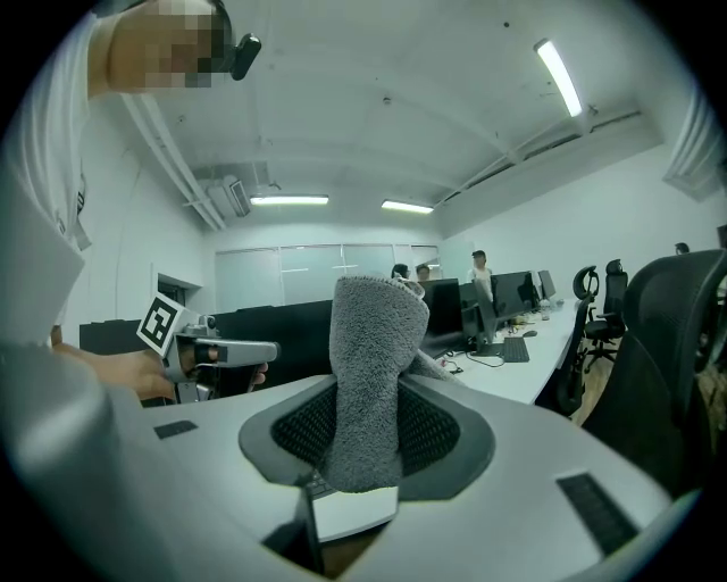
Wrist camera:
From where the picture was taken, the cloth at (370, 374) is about 8.6 cm away.
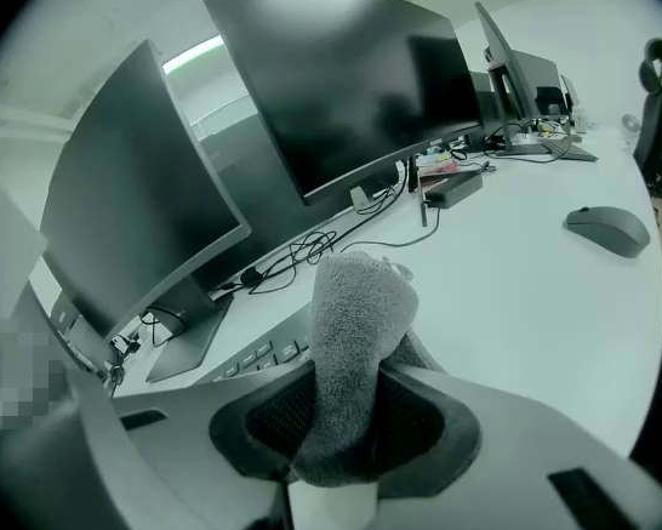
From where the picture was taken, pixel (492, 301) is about 11.8 cm away.
